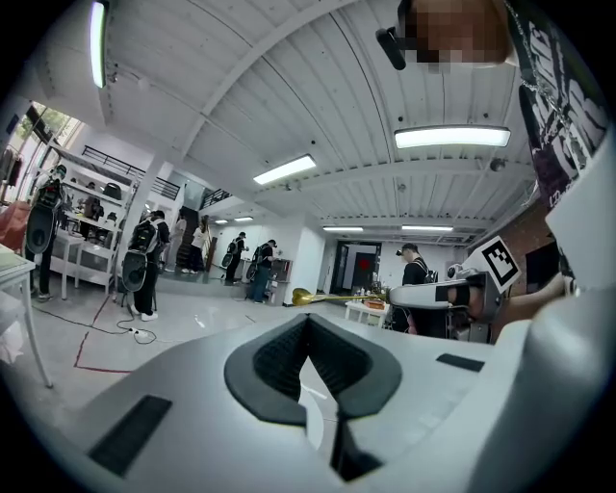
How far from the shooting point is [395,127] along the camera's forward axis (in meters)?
1.282

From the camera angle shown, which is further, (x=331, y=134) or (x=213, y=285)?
(x=213, y=285)

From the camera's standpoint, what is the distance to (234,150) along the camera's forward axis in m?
2.219

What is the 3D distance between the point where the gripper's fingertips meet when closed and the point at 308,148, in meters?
2.423

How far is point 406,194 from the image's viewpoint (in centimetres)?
245.8

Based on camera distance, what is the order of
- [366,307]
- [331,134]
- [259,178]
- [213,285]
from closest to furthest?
[331,134] → [366,307] → [259,178] → [213,285]

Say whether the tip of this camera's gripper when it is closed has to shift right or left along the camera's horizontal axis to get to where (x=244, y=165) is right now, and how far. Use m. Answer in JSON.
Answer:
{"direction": "left", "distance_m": 1.247}

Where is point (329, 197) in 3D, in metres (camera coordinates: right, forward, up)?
(0.591, 3.409, 1.141)

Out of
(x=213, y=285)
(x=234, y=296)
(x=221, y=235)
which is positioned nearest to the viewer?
(x=213, y=285)

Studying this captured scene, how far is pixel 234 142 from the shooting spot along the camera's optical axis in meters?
1.998

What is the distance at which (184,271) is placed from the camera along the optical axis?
3531 millimetres

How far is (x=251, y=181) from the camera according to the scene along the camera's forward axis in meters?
3.240

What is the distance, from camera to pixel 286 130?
170.3cm

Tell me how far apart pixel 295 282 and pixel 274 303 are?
824mm

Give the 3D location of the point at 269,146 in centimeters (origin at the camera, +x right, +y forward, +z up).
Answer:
(-59.2, 206.6, 159.7)

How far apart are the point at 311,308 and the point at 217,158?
183.07 inches

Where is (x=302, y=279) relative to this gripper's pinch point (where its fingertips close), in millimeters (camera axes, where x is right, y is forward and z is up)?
(-91, 4268, -1030)

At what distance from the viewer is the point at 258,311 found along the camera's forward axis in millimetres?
3090

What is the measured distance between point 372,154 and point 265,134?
1603 millimetres

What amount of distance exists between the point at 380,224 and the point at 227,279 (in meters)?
4.791

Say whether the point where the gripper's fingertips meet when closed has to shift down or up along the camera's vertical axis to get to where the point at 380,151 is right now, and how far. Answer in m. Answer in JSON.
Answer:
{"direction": "up", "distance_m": 1.377}

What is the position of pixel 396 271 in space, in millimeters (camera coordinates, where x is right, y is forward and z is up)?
(3301, 4735, -966)

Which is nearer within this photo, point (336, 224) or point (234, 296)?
point (234, 296)

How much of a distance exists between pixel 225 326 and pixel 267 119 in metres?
3.117

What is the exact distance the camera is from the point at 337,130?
1.571 m

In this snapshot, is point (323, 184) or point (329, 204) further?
point (329, 204)

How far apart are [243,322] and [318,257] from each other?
3202mm
